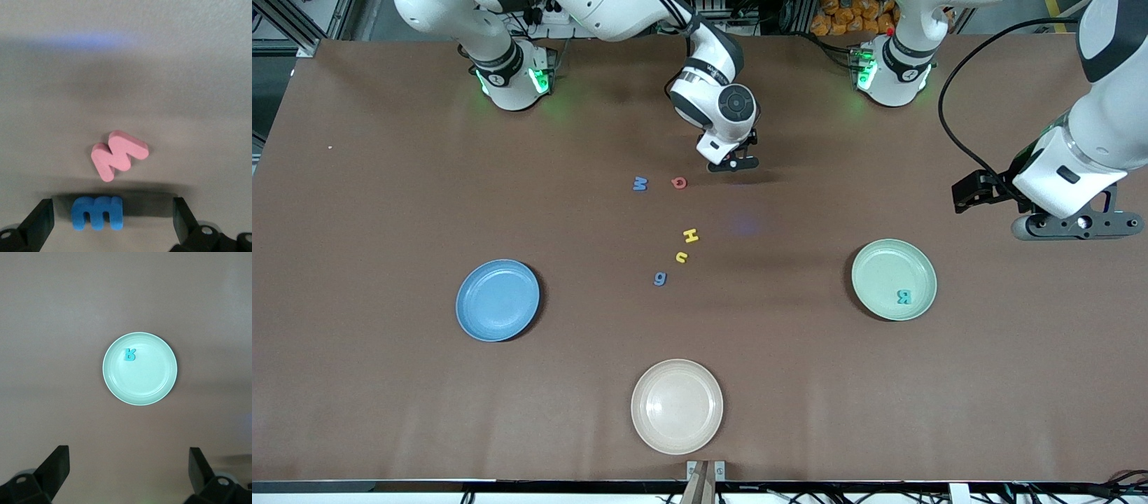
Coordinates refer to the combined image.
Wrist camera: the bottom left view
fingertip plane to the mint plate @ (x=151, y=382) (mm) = 411
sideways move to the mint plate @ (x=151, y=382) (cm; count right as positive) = 3.5
